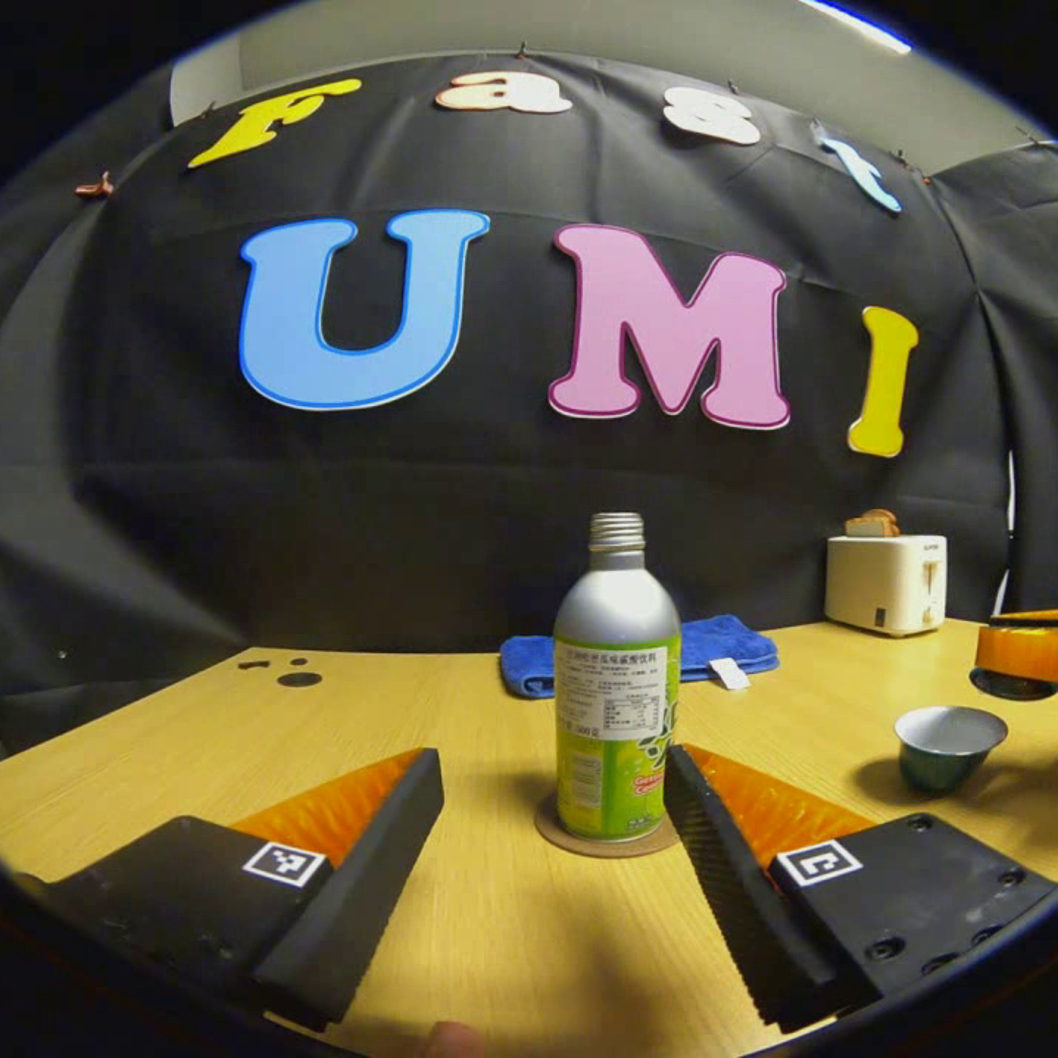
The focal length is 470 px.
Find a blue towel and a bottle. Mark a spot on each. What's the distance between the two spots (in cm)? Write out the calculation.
Blue towel: at (714, 636), depth ≈ 58.4 cm
Bottle: at (617, 621), depth ≈ 19.6 cm
Offset across the image ≈ 21.7 cm
Depth offset = 58.4 - 19.6 = 38.8 cm
Distance = sqrt(offset across the image^2 + depth offset^2) = sqrt(21.7^2 + 38.8^2) = 44.5 cm
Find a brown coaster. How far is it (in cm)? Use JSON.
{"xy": [609, 849], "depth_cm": 19.2}
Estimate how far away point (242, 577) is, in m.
0.519
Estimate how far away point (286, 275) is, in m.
0.439
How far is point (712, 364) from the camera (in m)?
0.573
